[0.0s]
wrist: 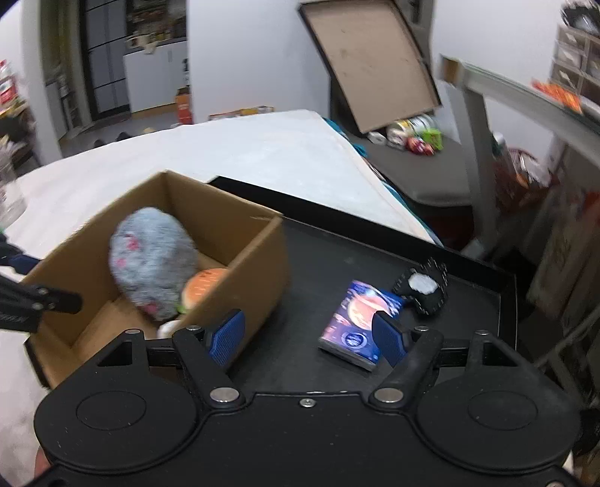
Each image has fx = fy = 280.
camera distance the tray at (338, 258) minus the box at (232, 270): 0.14 m
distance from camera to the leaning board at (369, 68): 0.65 m
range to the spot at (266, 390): 0.20 m
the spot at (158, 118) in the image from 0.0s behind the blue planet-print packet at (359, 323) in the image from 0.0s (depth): 1.89 m
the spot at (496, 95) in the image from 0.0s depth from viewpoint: 0.23 m
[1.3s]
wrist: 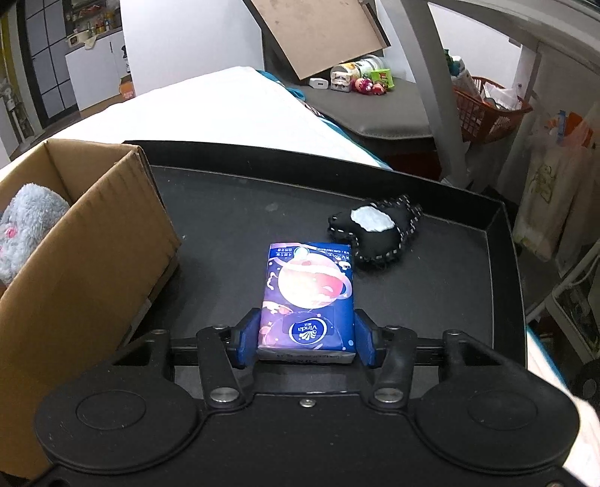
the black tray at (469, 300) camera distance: 0.17 m
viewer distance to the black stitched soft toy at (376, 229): 0.19 m
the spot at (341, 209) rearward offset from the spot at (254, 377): 0.09 m
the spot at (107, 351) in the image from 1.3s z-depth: 0.12 m
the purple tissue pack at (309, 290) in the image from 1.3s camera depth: 0.14 m
